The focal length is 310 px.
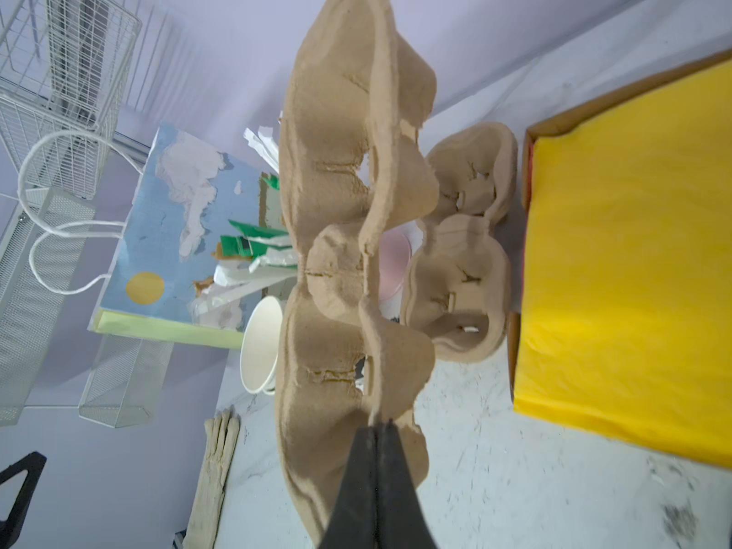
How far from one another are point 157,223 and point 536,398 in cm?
36.3

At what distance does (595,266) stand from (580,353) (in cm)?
5.3

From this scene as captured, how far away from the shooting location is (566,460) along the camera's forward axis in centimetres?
22.3

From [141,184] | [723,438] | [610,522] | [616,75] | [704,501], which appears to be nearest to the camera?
[723,438]

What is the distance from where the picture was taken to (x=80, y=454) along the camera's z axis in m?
0.58

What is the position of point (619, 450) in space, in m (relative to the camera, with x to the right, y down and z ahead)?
(0.170, 0.110, 0.204)

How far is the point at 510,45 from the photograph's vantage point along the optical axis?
1.120 feet

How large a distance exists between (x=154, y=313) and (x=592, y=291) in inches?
14.20

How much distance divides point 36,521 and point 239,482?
1.101 ft

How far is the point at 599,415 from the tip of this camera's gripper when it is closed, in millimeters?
152

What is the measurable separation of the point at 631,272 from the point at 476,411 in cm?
16.4

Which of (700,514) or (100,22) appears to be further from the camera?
(100,22)

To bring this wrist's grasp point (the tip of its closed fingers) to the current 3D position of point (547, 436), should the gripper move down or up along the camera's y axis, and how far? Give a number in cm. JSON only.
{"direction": "down", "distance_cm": 6.8}

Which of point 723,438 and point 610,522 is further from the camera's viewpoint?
point 610,522

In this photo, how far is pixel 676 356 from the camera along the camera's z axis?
0.16 metres

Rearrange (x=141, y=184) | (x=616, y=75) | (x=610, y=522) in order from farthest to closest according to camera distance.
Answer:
1. (x=141, y=184)
2. (x=616, y=75)
3. (x=610, y=522)

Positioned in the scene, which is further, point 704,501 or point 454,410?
point 454,410

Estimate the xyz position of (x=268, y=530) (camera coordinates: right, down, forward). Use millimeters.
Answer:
(-140, 346, 459)

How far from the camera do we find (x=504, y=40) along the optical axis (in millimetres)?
337

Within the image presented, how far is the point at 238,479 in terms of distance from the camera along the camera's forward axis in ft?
1.82

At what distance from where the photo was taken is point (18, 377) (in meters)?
0.46

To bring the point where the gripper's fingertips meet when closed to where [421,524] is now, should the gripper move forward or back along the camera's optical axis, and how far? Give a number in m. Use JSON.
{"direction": "back", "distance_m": 0.035}

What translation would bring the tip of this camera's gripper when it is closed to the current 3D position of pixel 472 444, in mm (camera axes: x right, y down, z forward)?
(94, 93, 180)

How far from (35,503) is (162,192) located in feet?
1.97

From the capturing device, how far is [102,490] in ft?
1.97

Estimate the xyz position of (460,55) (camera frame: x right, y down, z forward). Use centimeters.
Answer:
(11.5, -24.8, 36.3)

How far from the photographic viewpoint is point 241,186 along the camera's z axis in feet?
1.28
